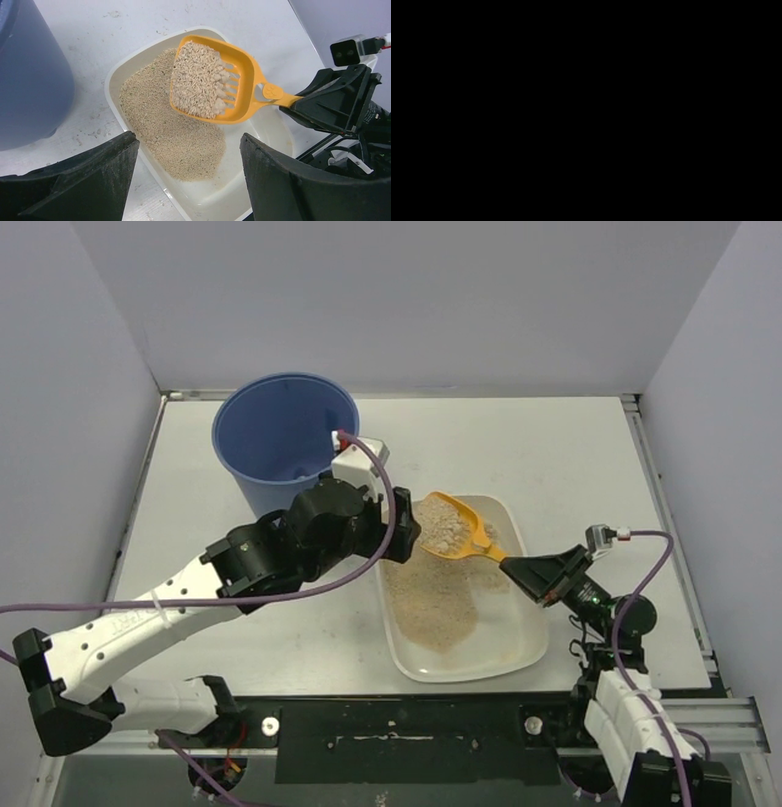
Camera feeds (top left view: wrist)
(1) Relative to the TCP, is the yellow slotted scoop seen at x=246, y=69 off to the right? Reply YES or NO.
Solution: YES.
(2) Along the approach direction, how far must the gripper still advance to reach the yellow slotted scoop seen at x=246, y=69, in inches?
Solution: ~5.2 inches.
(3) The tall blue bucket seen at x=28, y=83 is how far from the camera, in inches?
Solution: ~7.8 inches.
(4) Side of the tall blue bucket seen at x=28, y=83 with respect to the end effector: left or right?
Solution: Left.
